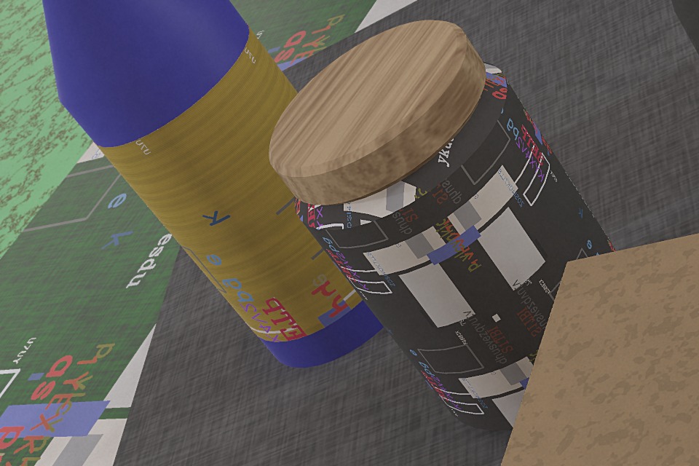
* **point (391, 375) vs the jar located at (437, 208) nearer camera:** The jar located at (437, 208).
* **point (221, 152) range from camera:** 0.49m.
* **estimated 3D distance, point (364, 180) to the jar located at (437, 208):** 0.02m.
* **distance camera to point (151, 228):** 0.73m.
